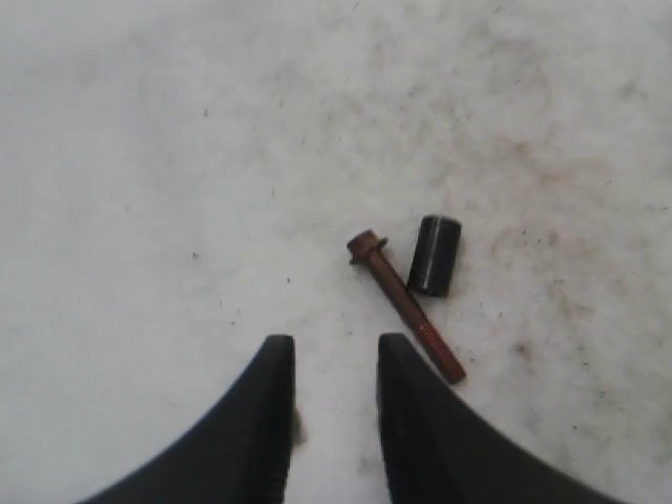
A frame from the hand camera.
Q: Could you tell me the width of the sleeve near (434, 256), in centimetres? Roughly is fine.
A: 2 centimetres
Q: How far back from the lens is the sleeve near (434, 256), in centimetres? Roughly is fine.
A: Estimated at 22 centimetres.
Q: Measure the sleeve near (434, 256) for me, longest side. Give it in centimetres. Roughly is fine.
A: Maybe 4 centimetres.
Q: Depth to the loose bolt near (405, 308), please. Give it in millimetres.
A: The loose bolt near (405, 308) sits about 220 millimetres away.
